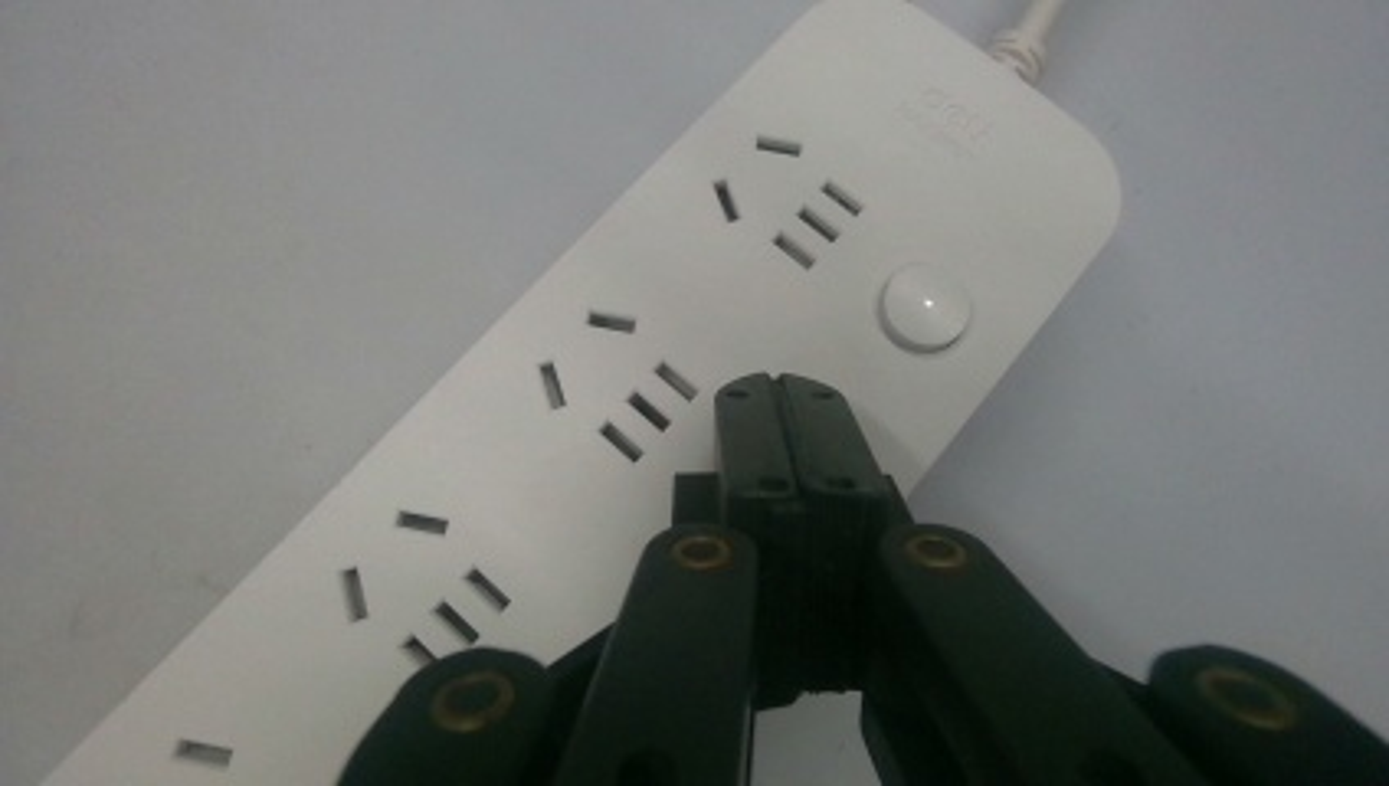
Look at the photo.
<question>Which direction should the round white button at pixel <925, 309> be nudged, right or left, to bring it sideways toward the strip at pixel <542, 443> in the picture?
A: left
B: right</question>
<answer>A</answer>
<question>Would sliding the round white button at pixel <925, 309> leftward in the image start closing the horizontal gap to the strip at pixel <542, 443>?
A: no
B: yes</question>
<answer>B</answer>
